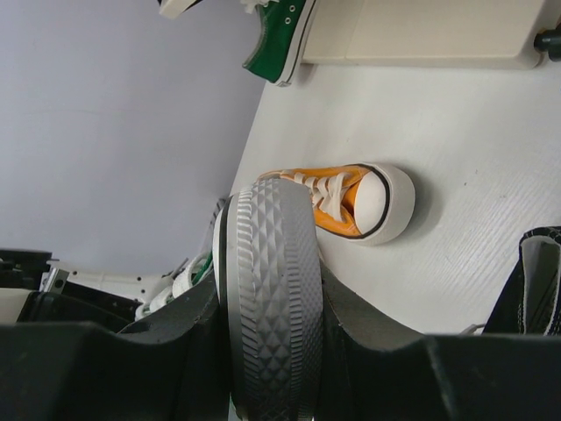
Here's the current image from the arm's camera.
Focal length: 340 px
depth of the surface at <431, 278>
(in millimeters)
307 millimeters
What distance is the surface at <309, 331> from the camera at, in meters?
0.086 meters
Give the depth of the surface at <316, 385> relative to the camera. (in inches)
3.4 inches
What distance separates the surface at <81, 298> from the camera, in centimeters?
25.5 centimeters
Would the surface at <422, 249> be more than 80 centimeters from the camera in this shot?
no
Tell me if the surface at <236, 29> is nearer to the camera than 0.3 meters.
no
